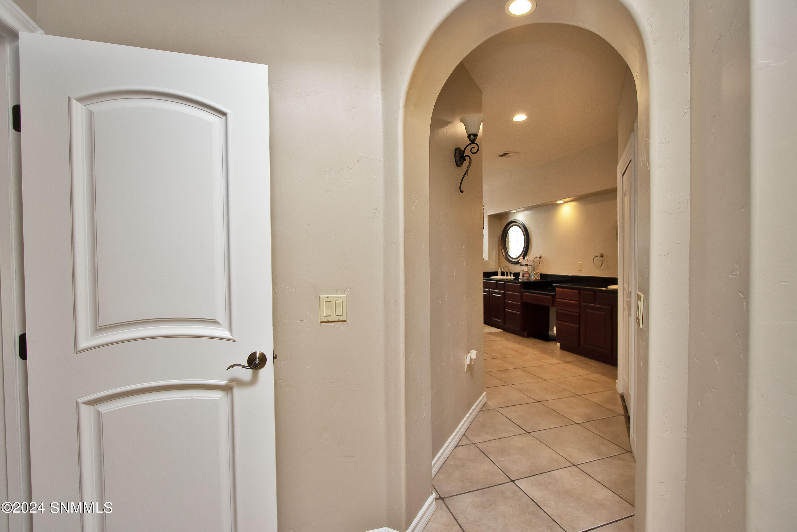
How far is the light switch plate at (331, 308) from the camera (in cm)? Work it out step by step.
Endpoints: (333, 295), (333, 321)
True span ≈ 10.7 cm
Apparent span = 321 - 295 = 26 px
Focal length ≈ 350 px
Distance from the camera = focal length * true span / apparent span = 350 * 10.7 / 26 = 144.0 cm
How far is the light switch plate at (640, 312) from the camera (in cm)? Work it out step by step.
Endpoints: (640, 292), (639, 327)
True span ≈ 13.1 cm
Apparent span = sqrt((640 - 639)^2 + (327 - 292)^2) = 35 px
Distance from the camera = focal length * true span / apparent span = 350 * 13.1 / 35 = 131.0 cm
